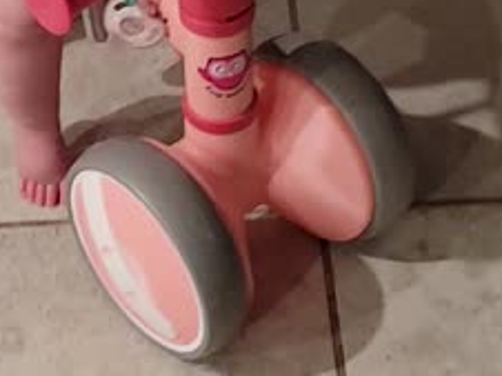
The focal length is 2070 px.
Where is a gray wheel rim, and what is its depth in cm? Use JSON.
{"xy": [181, 230], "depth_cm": 127.6}
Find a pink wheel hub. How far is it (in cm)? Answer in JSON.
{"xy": [138, 263], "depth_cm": 132.4}
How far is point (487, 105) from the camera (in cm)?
152.1
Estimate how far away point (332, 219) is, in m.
1.381
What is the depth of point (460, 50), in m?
1.560
